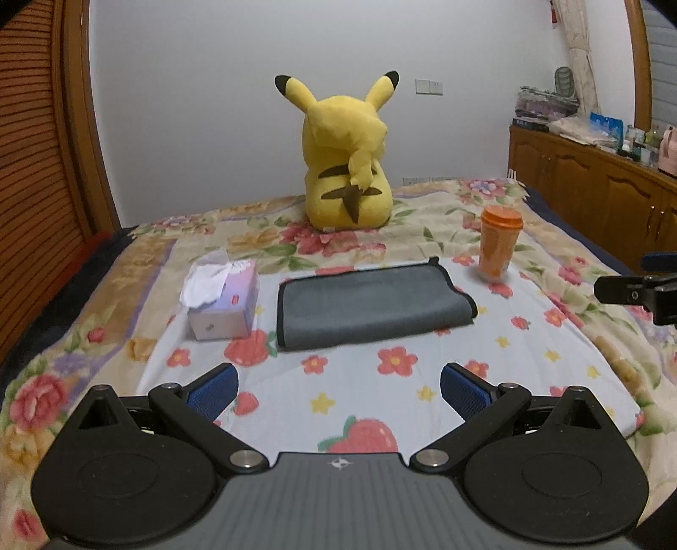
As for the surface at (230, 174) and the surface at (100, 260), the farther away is the surface at (230, 174).
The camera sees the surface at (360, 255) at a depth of 71.4cm.
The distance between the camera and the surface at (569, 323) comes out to 43.4cm.
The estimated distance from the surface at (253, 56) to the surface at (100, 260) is 133.7cm.
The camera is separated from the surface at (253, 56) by 128.5cm.
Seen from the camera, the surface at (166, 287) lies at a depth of 61.1cm.
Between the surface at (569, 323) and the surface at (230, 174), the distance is 174.1cm.
